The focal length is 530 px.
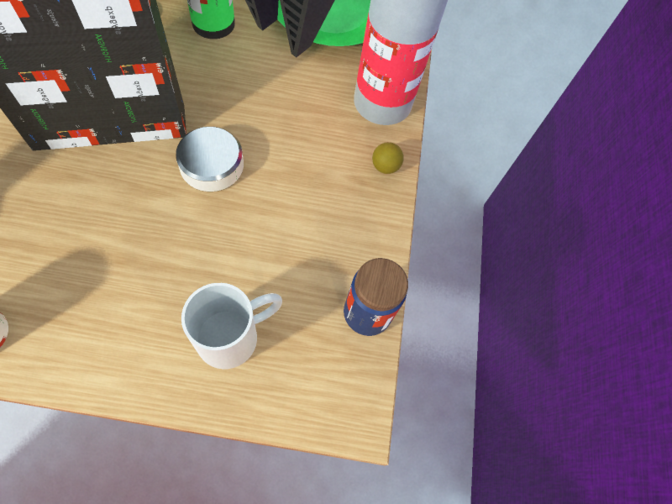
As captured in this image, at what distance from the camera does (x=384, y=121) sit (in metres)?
0.77

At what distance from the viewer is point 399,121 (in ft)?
2.54

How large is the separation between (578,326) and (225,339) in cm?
63.1

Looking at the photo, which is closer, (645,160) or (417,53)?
(417,53)

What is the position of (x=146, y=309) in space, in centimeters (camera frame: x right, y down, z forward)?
(-22.6, 6.9, 63.3)

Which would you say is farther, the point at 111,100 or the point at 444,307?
the point at 444,307

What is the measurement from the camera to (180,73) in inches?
30.64

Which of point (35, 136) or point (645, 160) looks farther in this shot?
point (645, 160)

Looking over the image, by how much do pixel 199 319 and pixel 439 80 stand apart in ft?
4.90

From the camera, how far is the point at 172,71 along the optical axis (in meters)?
0.66

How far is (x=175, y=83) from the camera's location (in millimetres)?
675

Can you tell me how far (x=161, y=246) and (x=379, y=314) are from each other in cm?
29.5

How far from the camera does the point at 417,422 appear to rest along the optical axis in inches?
53.94

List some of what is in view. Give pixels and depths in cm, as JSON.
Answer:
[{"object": "mug", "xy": [224, 323], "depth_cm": 63.1}, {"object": "jar", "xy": [375, 296], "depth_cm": 54.7}, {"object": "can", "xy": [210, 159], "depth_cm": 68.4}, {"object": "ball", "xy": [387, 158], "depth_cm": 70.3}]

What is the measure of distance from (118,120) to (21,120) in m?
0.11

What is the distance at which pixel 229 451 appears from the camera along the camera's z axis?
4.276ft

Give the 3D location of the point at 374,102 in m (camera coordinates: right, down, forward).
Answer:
(0.053, -0.207, 0.734)

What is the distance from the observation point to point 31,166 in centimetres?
69.6
